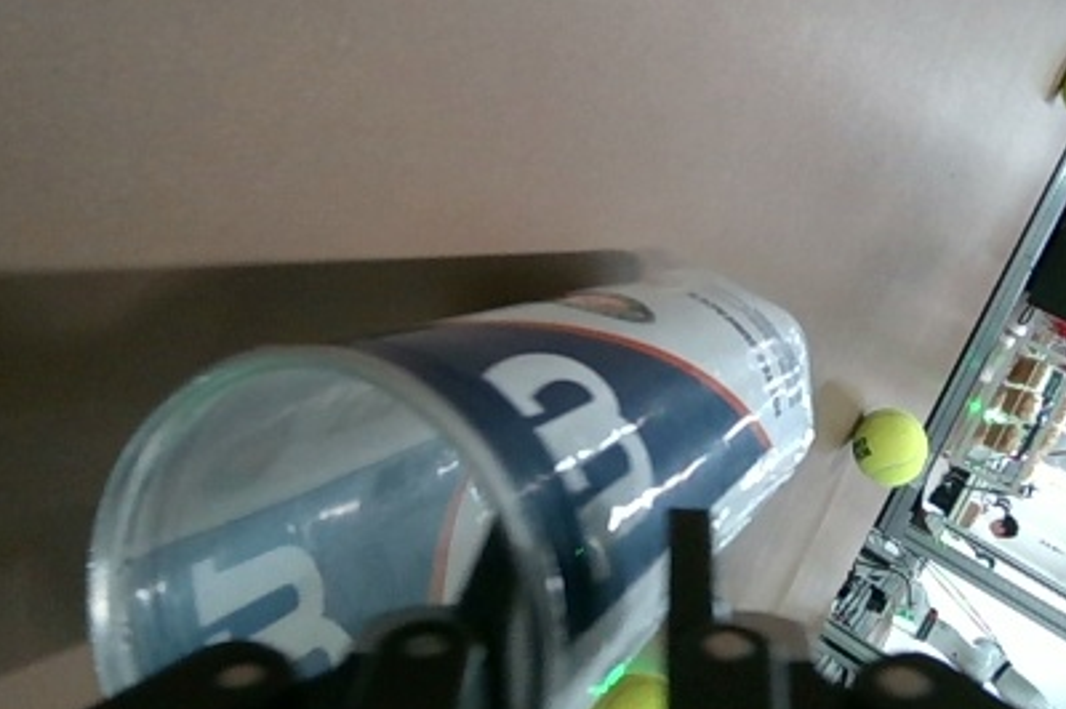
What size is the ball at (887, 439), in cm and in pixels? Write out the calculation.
Physical size ≈ 6.8 cm
Edge pixels: (880, 408), (899, 483)
Apparent size = √((899 - 880)² + (483 - 408)²) = 77 px
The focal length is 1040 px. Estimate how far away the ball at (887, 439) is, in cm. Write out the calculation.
Depth = focal length · physical size / apparent size = 1040 · 6.8 / 77 = 91.8 cm
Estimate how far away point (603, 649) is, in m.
0.152
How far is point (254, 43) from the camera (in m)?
0.161
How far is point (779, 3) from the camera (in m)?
0.337
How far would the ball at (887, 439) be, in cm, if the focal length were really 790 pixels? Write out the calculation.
Depth = focal length · physical size / apparent size = 790 · 6.8 / 77 = 69.8 cm
